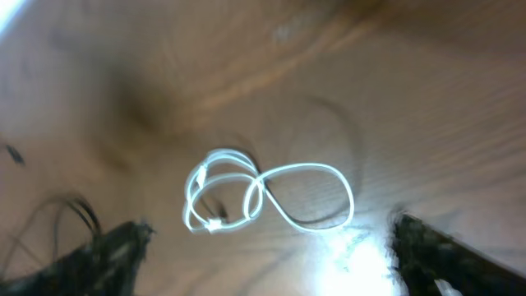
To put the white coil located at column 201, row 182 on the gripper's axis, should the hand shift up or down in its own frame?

Down.

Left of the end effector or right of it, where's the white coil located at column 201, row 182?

Left.

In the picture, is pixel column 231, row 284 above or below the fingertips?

Below.

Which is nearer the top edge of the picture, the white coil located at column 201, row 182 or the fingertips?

The white coil located at column 201, row 182.

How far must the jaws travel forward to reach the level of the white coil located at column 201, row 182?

8.7 inches.

